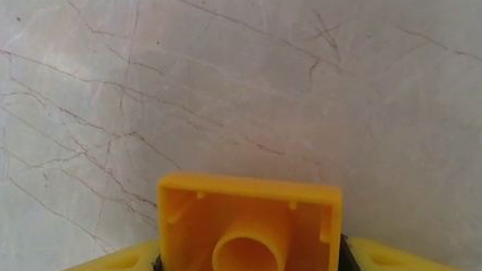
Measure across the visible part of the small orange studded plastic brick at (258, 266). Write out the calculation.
Actual size ≈ 3.1 cm
Endpoints: (164, 266), (336, 266)
Size in pixels = 336 - 164 = 172 px
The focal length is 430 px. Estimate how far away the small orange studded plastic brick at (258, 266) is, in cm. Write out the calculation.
Distance from the camera = focal length · actual size / size in pixels = 430 · 3.1 / 172 = 7.8 cm
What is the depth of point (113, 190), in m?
0.10
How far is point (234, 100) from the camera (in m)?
0.09
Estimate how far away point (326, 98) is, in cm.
8.6
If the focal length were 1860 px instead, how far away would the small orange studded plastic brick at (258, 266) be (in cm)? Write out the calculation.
Distance from the camera = focal length · actual size / size in pixels = 1860 · 3.1 / 172 = 33.5 cm
